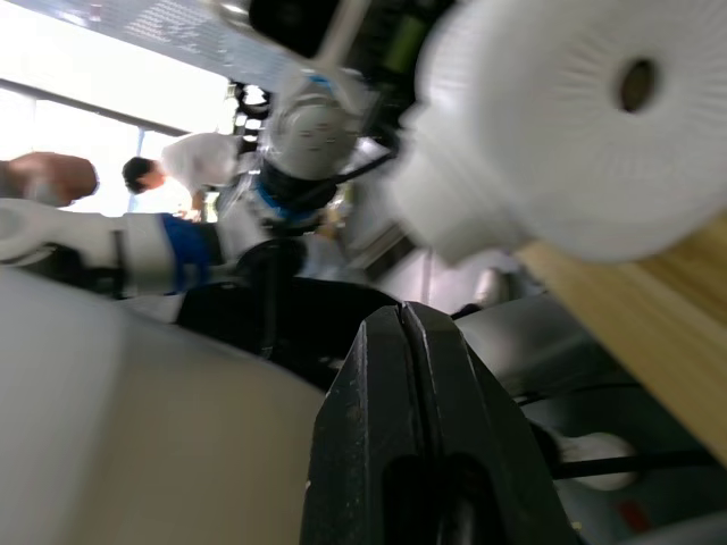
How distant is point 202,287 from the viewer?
0.366m

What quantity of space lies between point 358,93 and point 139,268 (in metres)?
0.225

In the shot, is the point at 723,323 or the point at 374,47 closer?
the point at 374,47

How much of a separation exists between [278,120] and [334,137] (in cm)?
3.8

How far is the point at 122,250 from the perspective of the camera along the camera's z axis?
31.5cm

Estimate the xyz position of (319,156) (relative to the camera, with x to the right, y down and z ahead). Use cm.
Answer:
(-3.0, -7.9, 30.2)

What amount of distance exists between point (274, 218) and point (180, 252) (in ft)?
0.252

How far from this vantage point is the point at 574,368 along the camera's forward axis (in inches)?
18.09

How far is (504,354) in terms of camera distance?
45.8cm

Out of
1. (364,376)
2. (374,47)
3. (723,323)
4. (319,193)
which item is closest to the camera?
(364,376)

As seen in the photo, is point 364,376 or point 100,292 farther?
point 100,292

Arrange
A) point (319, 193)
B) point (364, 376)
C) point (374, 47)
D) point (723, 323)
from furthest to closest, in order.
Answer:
point (319, 193) → point (723, 323) → point (374, 47) → point (364, 376)

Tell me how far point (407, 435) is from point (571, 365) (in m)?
0.454

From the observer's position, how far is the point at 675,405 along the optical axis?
264 mm

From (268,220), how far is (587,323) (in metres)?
0.259

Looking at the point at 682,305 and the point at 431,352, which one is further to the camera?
the point at 682,305

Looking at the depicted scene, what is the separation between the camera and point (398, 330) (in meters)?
0.080

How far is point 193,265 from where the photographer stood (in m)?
0.348

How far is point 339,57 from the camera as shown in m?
0.170

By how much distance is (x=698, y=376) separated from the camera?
256 millimetres

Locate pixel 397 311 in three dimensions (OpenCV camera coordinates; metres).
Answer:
(0.007, 0.008, 0.091)

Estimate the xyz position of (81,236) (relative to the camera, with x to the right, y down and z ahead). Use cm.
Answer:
(-19.5, -2.5, 30.3)
